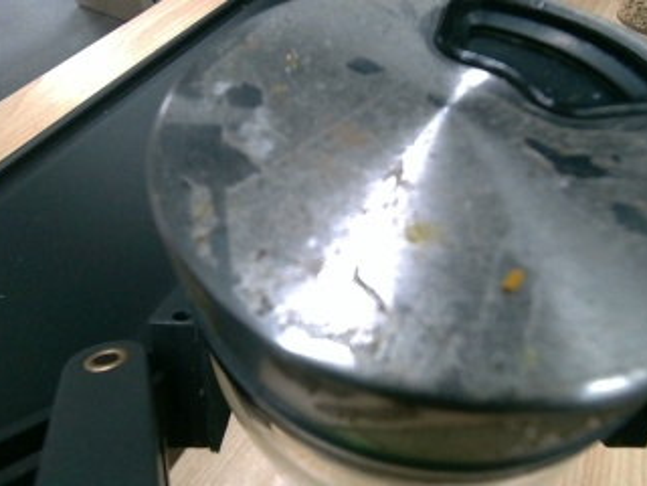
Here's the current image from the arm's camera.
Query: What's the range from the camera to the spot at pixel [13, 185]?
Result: 25.8 cm
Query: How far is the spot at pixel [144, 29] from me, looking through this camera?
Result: 36.2 cm
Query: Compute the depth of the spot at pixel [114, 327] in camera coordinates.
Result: 19.4 cm
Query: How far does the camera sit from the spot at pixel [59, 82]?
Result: 32.1 cm
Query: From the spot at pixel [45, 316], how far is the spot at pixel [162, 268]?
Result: 5.4 cm
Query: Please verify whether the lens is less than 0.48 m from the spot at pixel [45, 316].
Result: Yes
